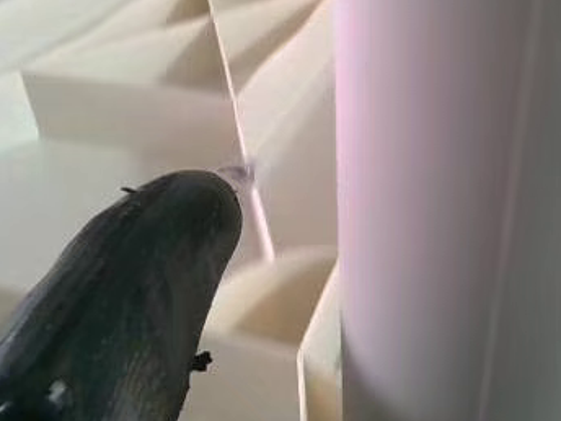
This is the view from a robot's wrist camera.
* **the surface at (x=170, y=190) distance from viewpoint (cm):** 8.7
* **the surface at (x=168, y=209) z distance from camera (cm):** 8.2
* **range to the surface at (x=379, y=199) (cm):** 6.0
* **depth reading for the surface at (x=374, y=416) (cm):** 7.2
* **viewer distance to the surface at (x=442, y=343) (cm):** 6.1
